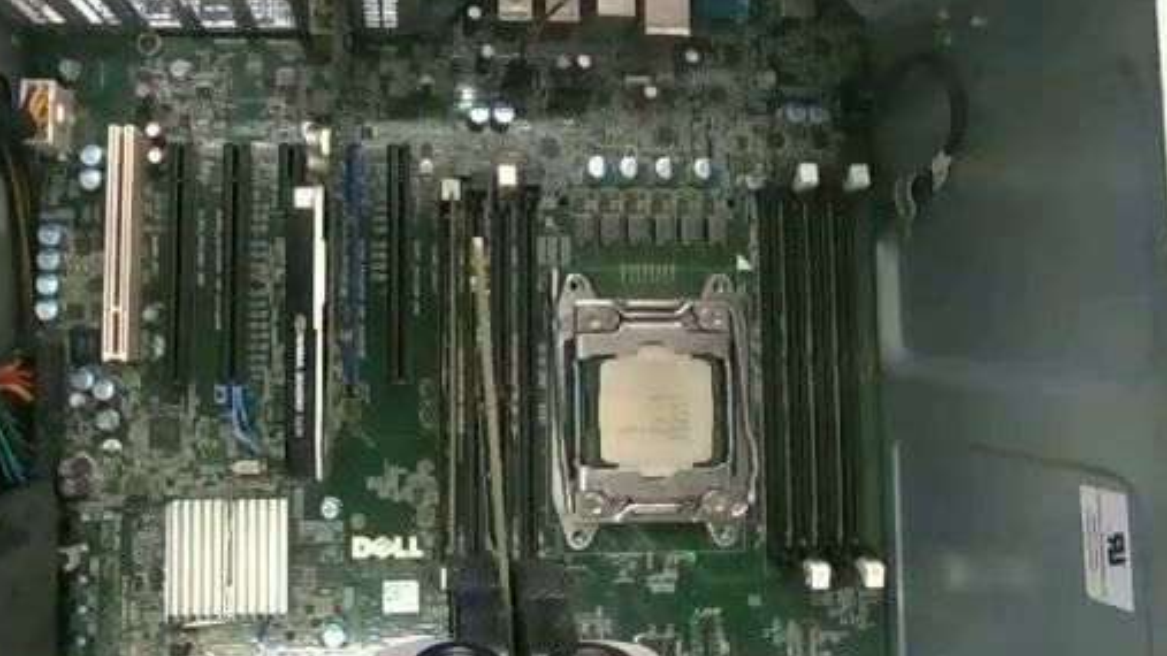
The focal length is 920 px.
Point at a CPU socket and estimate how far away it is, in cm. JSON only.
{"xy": [650, 426], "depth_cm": 33.9}
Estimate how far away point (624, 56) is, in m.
0.359
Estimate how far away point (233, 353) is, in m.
0.338
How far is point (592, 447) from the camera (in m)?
0.342
